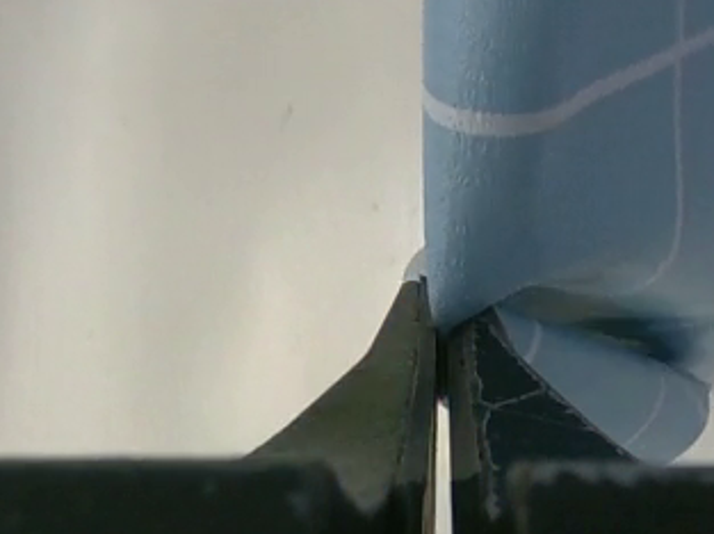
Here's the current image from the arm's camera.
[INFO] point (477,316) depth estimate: 13.2 cm
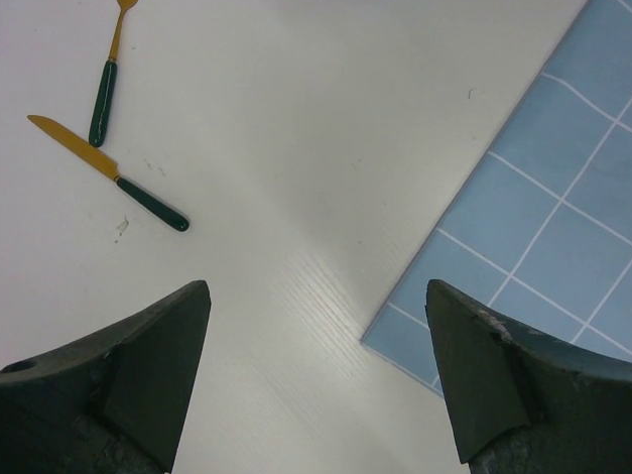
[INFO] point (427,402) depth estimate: 37.5 cm
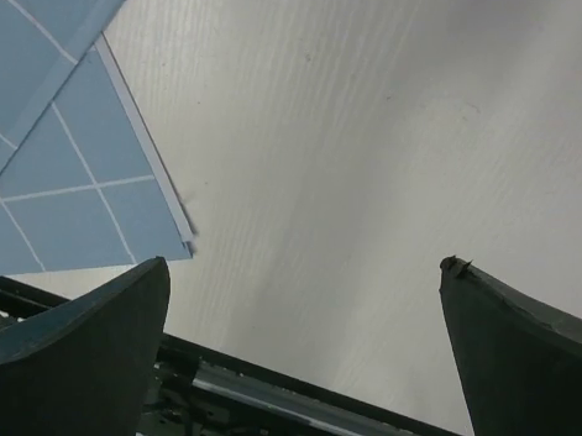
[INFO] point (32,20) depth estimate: 26.4 cm
